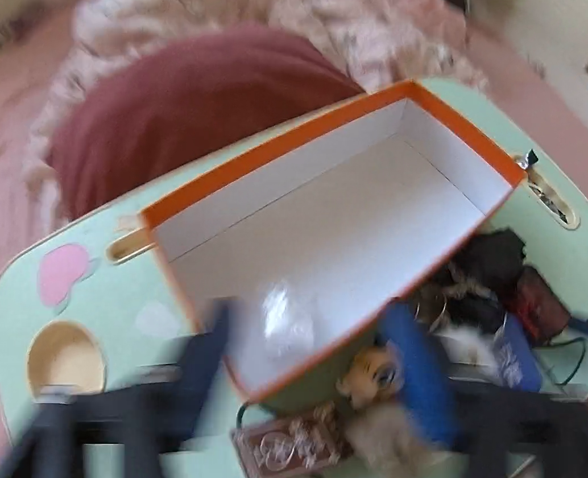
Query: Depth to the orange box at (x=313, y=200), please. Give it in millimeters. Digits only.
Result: 286
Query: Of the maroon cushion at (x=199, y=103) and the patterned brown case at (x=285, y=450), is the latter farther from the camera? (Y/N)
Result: N
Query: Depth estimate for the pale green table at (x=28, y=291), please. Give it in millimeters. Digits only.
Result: 241
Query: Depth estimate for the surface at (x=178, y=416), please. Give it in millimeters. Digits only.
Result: 66
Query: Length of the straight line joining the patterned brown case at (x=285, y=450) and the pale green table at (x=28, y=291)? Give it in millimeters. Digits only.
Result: 243
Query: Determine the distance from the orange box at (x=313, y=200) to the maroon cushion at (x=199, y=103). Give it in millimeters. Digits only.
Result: 147
